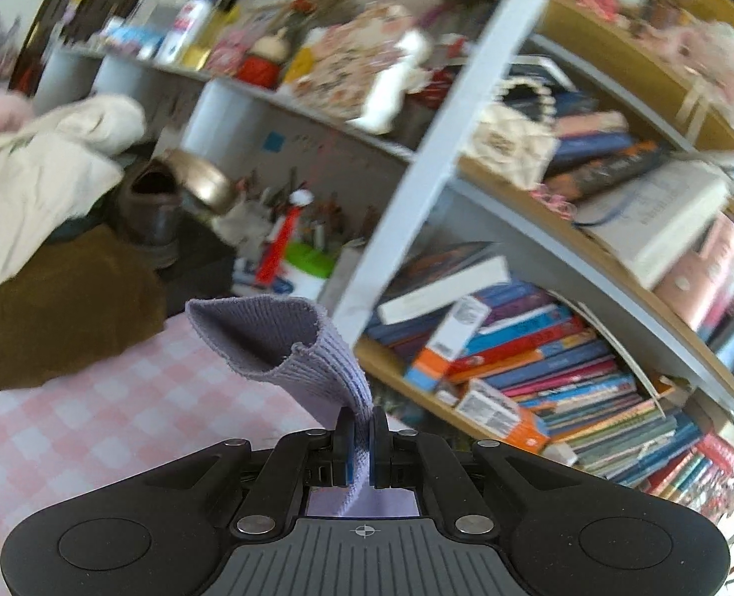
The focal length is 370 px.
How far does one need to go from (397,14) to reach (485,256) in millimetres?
322

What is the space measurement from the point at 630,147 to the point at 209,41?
2.357 ft

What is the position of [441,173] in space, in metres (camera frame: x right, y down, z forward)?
(0.083, -0.140, 0.397)

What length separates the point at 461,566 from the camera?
4.5 cm

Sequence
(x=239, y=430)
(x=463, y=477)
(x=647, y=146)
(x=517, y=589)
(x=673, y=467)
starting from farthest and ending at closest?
(x=673, y=467)
(x=647, y=146)
(x=239, y=430)
(x=463, y=477)
(x=517, y=589)

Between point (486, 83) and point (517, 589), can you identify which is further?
point (486, 83)

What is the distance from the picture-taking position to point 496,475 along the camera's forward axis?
74 millimetres

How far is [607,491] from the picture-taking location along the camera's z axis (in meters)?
0.059

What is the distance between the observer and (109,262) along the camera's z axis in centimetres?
31.2

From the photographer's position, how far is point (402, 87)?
40.1cm

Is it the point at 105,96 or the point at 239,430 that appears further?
the point at 105,96

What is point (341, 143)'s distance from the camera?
0.718m

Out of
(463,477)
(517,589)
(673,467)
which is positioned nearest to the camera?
(517,589)

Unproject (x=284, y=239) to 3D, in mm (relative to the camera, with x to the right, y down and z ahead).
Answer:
(-110, -79, 486)

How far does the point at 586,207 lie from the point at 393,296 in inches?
11.41

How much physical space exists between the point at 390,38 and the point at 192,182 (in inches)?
13.10

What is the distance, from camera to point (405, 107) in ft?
1.394

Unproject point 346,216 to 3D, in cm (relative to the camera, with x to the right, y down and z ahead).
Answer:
(-4.0, -15.6, 70.3)

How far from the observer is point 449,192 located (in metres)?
0.664

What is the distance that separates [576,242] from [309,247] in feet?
1.301

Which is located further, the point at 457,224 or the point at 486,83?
the point at 457,224

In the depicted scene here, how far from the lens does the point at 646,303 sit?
0.392 metres

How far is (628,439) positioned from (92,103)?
994 millimetres
